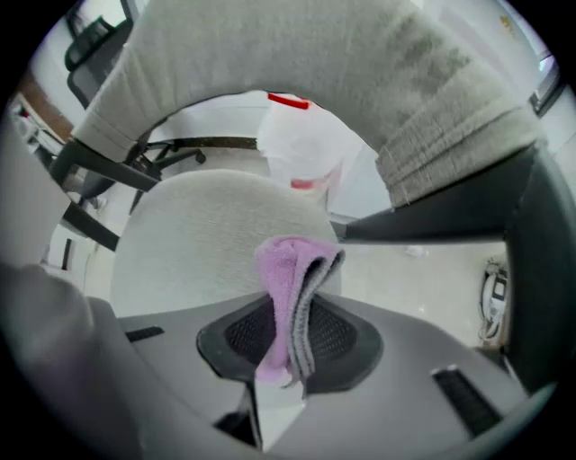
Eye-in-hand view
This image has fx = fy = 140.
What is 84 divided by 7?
84 divided by 7 is 12.
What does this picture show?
It shows a gripper holding a purple and grey cloth over a light grey chair in a room with a pale floor.
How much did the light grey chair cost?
Can't tell from the photo.
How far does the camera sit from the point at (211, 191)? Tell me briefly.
Around 7.9 inches.
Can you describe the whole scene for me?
A gripper is holding a folded purple and grey cloth above a chair with a light grey fabric seat and a curved, padded back. Behind it are a whitish translucent bag with red parts and a dark office chair. The floor is pale and shiny, and a white and black object lies on it at the right.
